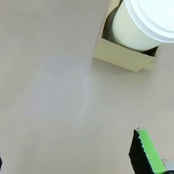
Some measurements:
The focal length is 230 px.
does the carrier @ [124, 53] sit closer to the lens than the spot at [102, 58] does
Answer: yes
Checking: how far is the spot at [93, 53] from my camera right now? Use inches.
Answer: around 15.7 in
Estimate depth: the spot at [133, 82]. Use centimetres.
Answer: around 39.9 cm
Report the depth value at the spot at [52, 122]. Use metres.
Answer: around 0.374 m
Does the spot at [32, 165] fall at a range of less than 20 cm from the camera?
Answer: no
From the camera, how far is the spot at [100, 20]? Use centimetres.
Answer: around 41.2 cm
